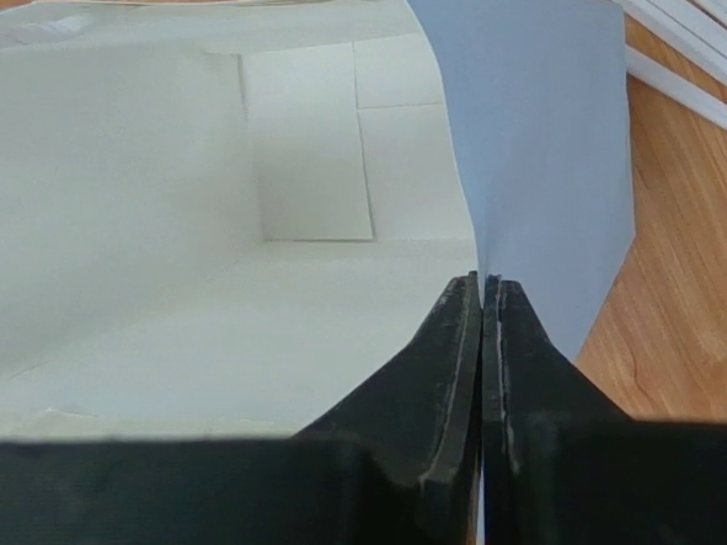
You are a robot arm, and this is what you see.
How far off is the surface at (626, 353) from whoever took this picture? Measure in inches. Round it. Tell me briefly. In camera coordinates, the surface at (626, 353) has a depth of 17in.
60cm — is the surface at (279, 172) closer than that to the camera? Yes.
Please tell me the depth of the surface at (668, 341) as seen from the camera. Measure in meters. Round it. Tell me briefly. From where the picture was taken, the surface at (668, 341) is about 0.42m away.
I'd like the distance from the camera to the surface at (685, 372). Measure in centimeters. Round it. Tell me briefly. The camera sees the surface at (685, 372) at a depth of 42cm.
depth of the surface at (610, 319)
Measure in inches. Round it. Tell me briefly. The depth of the surface at (610, 319) is 17in.
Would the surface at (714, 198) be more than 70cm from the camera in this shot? No.
